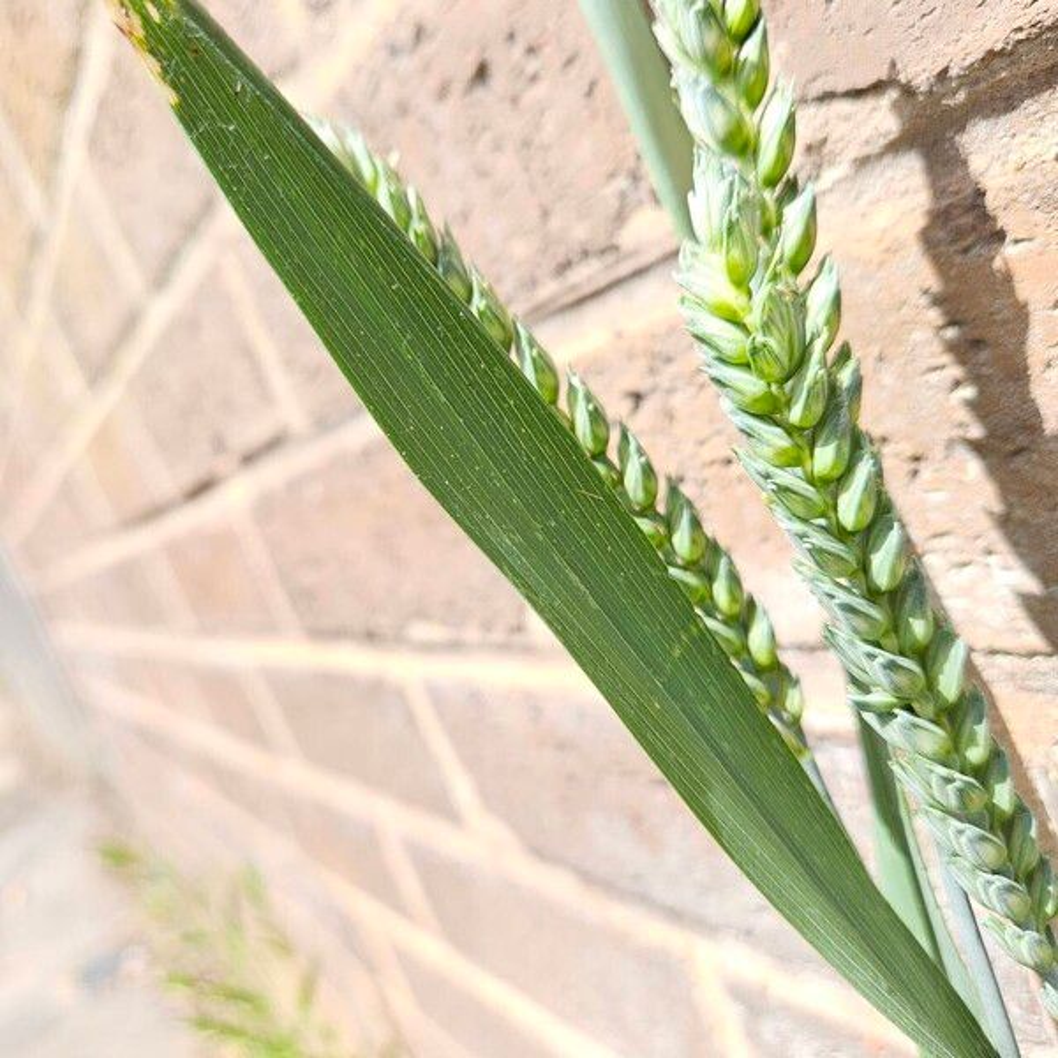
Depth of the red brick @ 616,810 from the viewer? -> about 0.350m
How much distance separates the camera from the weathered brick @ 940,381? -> about 0.218m
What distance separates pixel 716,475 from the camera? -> about 0.265m
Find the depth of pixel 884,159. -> about 0.213m
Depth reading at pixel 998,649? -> about 0.227m
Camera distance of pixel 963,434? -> about 0.218m
